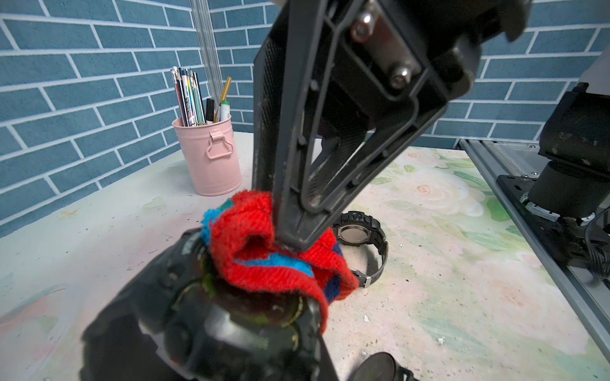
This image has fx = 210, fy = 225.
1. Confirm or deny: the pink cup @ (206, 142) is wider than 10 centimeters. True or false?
false
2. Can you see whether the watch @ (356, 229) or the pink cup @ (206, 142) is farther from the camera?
the pink cup
